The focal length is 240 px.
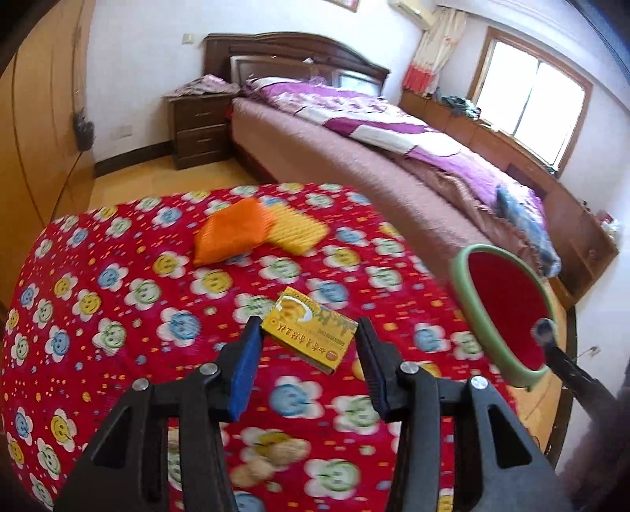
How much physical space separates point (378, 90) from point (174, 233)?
2934 millimetres

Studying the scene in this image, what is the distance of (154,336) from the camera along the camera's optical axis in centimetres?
16.7

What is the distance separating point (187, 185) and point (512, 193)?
1.968m

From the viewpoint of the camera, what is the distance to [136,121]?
1.170 m

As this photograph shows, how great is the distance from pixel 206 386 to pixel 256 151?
137.8 centimetres

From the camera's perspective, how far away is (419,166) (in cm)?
80.0

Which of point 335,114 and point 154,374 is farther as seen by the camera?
point 335,114

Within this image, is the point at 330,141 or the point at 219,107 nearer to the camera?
the point at 330,141

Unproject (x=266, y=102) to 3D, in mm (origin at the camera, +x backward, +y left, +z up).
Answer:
(-1280, 290, 1001)

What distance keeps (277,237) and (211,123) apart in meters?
1.506

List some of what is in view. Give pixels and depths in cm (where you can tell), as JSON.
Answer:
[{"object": "small yellow box", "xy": [309, 329], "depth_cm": 11.0}, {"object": "yellow foam net", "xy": [297, 229]}, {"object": "bed", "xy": [394, 158], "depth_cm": 89.5}, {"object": "red smiley-flower tablecloth", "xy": [118, 315], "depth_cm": 16.8}, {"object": "orange foam net", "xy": [232, 232]}]

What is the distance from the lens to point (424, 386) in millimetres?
63

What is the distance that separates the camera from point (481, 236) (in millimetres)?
605

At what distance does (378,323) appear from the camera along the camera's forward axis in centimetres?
22.3

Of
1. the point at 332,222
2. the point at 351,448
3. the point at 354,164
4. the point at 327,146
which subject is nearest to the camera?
the point at 351,448

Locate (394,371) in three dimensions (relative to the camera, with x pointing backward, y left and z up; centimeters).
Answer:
(-7.5, -2.9, -3.9)

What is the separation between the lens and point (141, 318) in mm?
174

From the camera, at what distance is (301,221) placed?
0.283 meters
